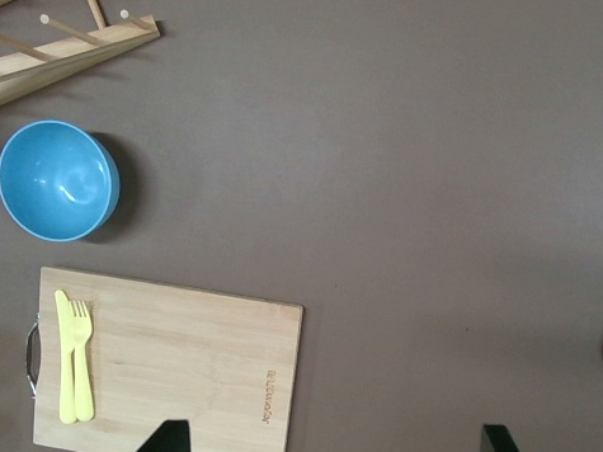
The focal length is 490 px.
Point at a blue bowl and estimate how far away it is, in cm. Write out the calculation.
Pixel: (56, 177)
Edges: (15, 221), (95, 141)
Span in the image = sqrt((95 - 15)**2 + (221 - 141)**2) = 113 px
Physical span ~ 13.0 cm
Distance = focal length * physical span / span in the image = 490 * 13.0 / 113 = 56.4 cm
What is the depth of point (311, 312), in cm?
60.5
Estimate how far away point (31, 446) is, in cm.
65.2
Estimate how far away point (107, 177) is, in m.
0.55
